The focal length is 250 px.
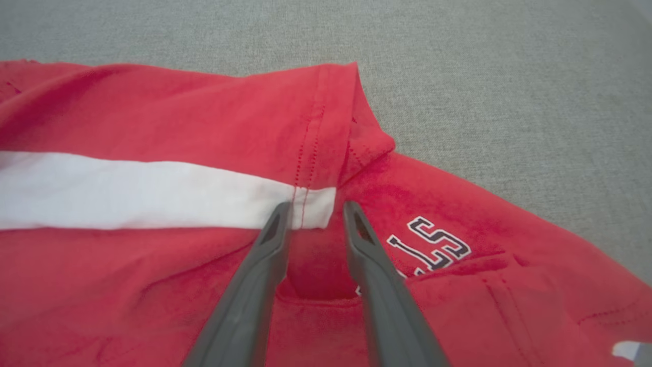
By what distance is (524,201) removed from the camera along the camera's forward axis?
0.124 metres

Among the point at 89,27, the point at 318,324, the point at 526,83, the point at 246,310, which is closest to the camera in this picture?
the point at 246,310

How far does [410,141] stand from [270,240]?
9.3 cm

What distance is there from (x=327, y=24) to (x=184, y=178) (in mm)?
141

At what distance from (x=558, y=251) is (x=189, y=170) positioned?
169 millimetres

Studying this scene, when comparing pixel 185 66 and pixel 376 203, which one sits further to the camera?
pixel 185 66

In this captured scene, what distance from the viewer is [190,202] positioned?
0.108 metres

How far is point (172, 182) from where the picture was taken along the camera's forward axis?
11.0 centimetres

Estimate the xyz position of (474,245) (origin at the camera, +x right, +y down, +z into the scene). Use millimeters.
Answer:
(70, 20, 116)

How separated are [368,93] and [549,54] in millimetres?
132

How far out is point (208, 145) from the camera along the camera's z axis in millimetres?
115

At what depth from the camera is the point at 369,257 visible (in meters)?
0.079

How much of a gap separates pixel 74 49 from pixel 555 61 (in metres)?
0.333

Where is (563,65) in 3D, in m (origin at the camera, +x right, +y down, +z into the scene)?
(0.158, -0.091, 0.157)

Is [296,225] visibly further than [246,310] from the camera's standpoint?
Yes

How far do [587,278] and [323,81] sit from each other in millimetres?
151

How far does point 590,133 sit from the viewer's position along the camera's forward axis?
138 mm

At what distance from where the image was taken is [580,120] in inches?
5.56

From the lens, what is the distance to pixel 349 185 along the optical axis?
0.123 metres

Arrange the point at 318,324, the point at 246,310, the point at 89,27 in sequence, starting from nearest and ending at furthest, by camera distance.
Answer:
the point at 246,310 → the point at 318,324 → the point at 89,27

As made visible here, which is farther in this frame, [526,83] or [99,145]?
[526,83]

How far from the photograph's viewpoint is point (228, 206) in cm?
10.9

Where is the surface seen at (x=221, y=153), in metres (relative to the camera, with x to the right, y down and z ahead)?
(-0.048, -0.022, 0.113)
